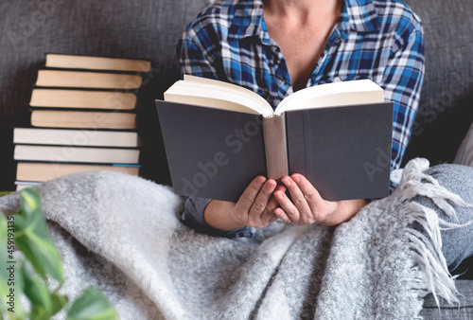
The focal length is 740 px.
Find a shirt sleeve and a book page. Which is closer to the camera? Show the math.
Shirt sleeve: pixel (210, 68), depth ≈ 127.1 cm
Book page: pixel (333, 96), depth ≈ 92.9 cm
Depths: 92.9 < 127.1
Closer to the camera: book page
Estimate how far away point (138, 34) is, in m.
1.428
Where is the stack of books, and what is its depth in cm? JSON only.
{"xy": [80, 118], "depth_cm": 135.1}
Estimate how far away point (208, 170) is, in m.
0.990
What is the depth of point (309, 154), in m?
0.957
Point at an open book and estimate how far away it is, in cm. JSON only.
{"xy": [277, 138], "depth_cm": 93.3}
